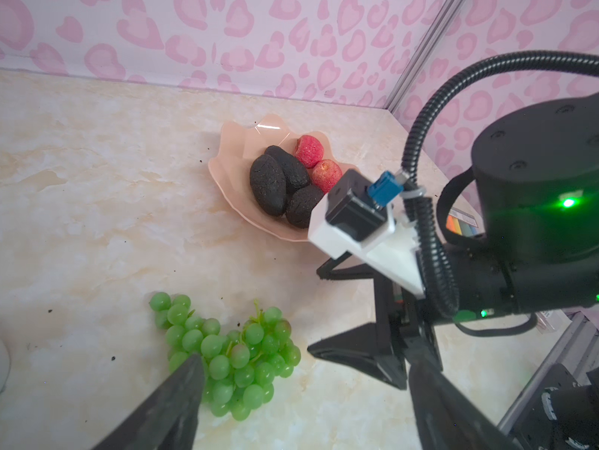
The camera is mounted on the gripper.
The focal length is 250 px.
Question: Tell me the distance from the viewpoint to the grapes near (x=230, y=351).
Answer: About 22.9 cm.

Question: What's the depth of point (x=474, y=71) in this frame?
Answer: About 13.7 cm.

Question: Farther one, point (x=150, y=293) or point (x=90, y=80)?
Answer: Point (x=90, y=80).

